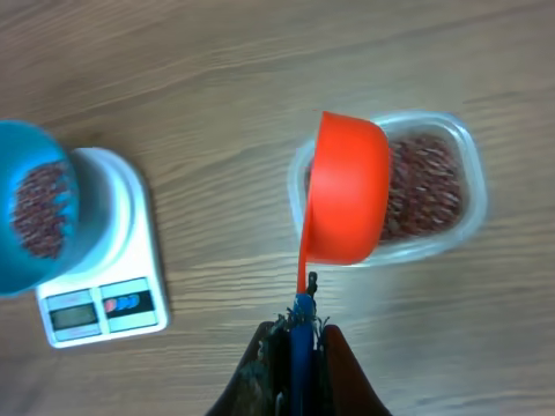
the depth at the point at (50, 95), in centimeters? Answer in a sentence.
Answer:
From the lens, the point at (50, 95) is about 50.4 centimeters away.
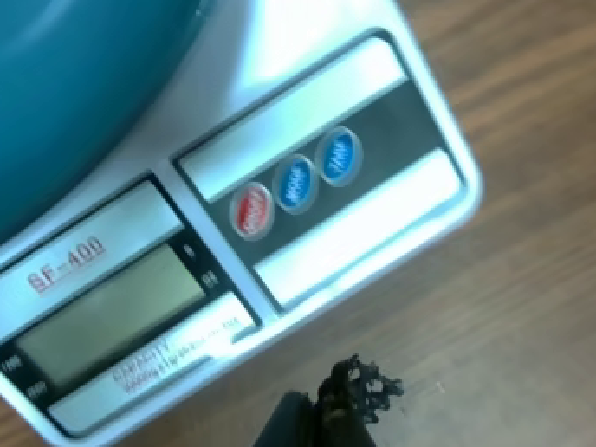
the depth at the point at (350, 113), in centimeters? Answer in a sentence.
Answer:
From the lens, the point at (350, 113) is about 15.4 centimeters away.
